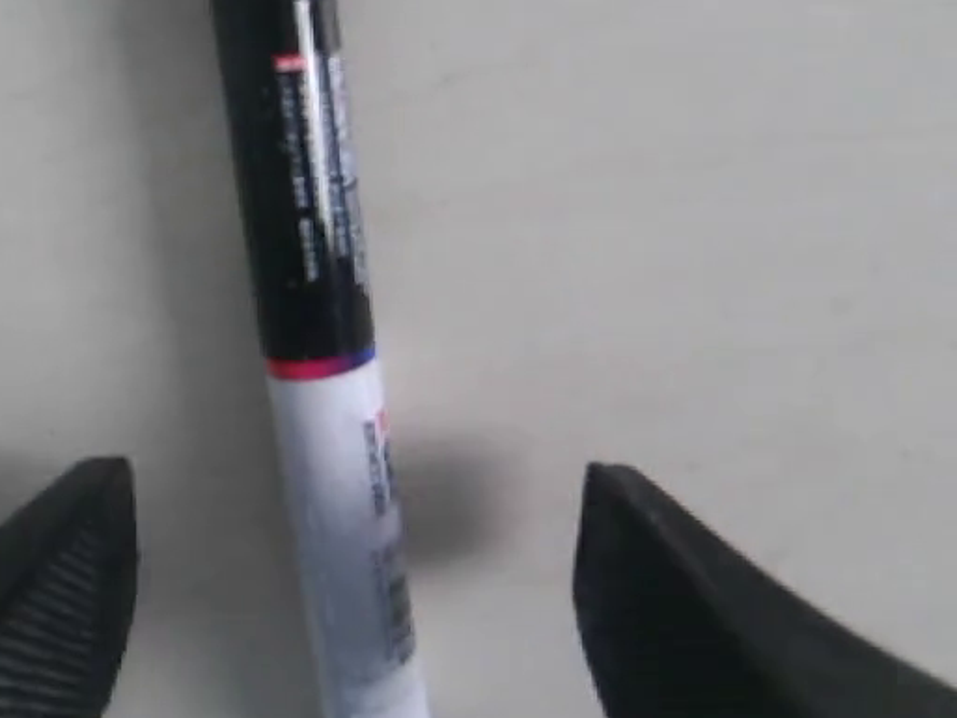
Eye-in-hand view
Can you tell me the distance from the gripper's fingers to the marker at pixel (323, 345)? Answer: Approx. 0.027 metres
